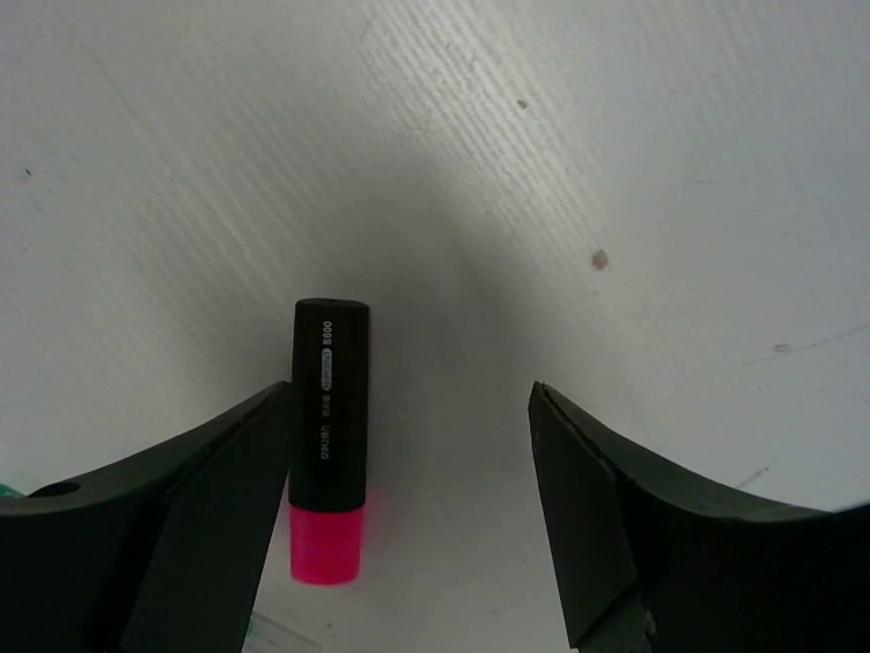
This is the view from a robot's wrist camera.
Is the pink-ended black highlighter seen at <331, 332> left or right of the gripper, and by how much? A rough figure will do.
Maybe 3 centimeters left.
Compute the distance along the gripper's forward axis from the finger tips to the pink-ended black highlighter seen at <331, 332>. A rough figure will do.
3 centimeters.
